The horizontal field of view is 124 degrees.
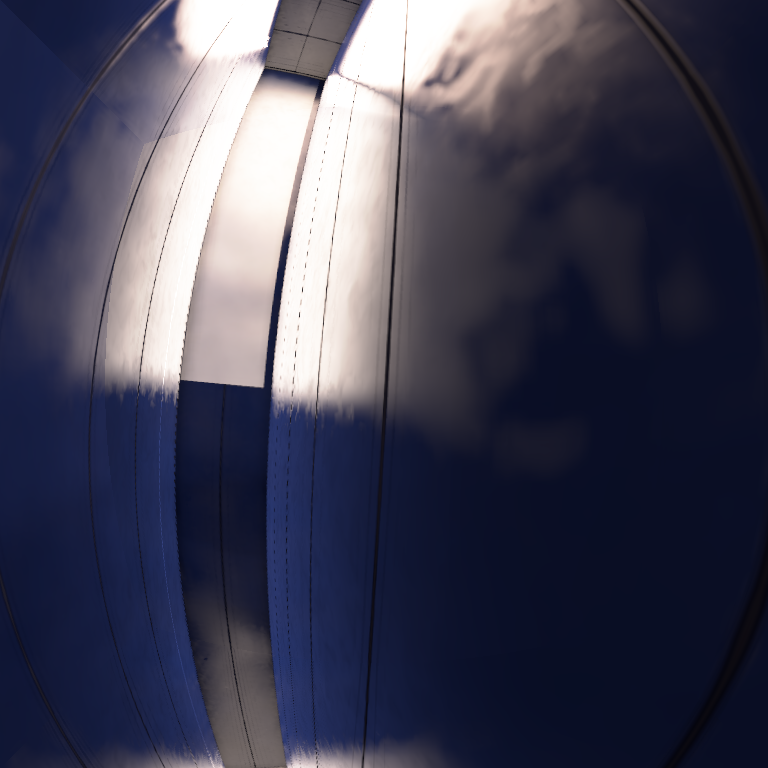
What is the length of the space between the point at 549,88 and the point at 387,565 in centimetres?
23.3

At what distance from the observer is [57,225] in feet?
0.52

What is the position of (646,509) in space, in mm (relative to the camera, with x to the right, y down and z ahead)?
(58, 28, 60)

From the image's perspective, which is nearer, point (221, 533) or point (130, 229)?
point (130, 229)

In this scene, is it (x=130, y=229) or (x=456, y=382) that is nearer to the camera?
(x=456, y=382)

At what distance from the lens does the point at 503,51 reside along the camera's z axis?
108 millimetres

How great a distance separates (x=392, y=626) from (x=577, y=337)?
0.563ft

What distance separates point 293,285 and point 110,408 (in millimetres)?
434

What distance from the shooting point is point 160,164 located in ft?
1.10

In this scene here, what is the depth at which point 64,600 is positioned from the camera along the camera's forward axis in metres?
0.17

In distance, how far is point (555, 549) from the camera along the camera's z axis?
0.08 meters

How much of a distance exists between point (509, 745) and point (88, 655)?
0.36 metres

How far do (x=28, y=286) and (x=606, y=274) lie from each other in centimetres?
29.5

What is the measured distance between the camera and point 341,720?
0.23 metres

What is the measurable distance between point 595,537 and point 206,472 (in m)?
0.89

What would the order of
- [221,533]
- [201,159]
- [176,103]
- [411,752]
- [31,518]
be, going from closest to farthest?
1. [411,752]
2. [31,518]
3. [176,103]
4. [201,159]
5. [221,533]

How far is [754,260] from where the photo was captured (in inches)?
1.53

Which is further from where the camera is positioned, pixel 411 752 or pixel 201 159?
pixel 201 159

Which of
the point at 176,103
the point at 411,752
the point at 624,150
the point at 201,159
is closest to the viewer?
the point at 624,150

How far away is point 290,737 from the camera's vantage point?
562 mm

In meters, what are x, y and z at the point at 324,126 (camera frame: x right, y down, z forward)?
(-0.137, -0.593, 0.661)

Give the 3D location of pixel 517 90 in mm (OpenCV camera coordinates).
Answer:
(55, -120, 103)

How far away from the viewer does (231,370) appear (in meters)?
0.83
